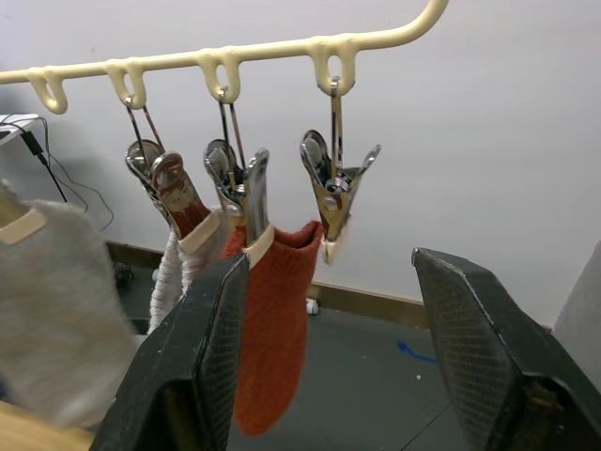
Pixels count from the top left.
[INFO] depth of the surface at (501,421) (mm): 63
[INFO] greater camera distance (the surface at (202,428), the surface at (239,319)): surface at (239,319)
[INFO] the surface at (431,282) vs the surface at (476,348) closest: surface at (476,348)
[INFO] camera range to the surface at (209,313) (mm): 70
[INFO] the surface at (501,331) distance from lens (mm): 65
[INFO] dist the surface at (476,348) to the surface at (501,421) (mm): 13
